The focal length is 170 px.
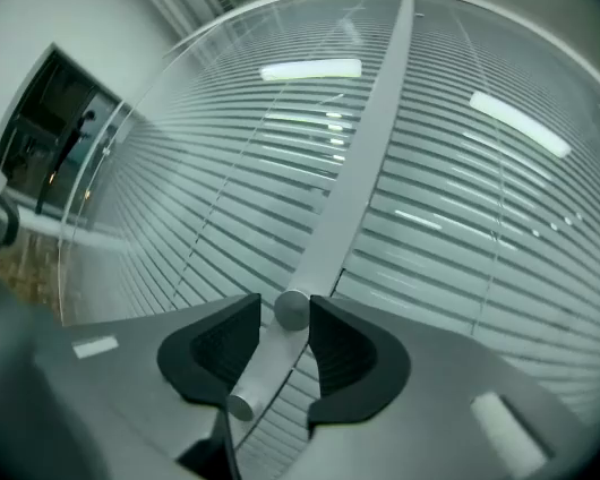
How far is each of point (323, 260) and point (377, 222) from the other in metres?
0.068

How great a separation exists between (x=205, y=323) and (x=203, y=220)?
0.683 ft

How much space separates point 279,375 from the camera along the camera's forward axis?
151 millimetres

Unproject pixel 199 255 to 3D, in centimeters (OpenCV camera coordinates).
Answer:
(-14.0, 2.4, 21.9)

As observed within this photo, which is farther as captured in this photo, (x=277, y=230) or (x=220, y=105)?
(x=220, y=105)

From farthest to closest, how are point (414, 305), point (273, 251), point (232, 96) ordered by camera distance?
1. point (232, 96)
2. point (273, 251)
3. point (414, 305)

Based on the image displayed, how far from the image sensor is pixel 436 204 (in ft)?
0.487

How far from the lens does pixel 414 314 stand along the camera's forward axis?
0.141 m

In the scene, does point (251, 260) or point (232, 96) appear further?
point (232, 96)

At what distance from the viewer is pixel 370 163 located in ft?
0.477

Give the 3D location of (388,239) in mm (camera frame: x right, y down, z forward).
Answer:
(87, 1, 159)

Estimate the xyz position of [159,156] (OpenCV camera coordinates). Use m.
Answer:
(-0.349, -0.197, 0.311)

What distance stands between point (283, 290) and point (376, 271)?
9.5 centimetres

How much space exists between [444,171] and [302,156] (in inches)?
6.63

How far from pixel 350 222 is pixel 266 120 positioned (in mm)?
217

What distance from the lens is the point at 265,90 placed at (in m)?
0.248

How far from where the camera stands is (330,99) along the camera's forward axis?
0.204 m

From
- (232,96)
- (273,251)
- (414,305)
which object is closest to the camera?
(414,305)

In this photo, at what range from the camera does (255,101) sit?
0.816ft

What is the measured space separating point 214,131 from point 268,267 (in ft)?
0.915

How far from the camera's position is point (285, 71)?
0.244 m

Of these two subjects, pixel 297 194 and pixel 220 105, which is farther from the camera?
pixel 220 105

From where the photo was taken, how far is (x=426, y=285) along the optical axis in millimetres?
142
